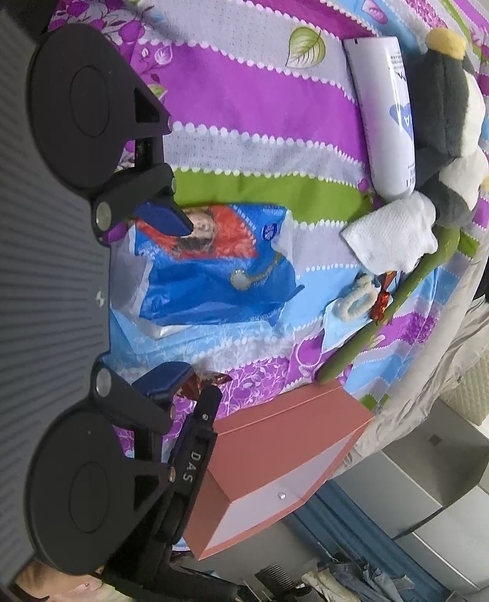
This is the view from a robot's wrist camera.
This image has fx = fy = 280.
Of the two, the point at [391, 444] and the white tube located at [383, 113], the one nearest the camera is the white tube located at [383, 113].
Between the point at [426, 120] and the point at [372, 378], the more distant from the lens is the point at [372, 378].
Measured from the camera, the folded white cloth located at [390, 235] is 0.310 metres away.
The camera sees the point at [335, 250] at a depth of 0.333 metres.
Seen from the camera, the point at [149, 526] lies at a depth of 0.123 metres.
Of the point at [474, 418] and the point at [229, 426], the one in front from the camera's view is the point at [229, 426].
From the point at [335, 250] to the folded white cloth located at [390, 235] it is 0.073 metres.
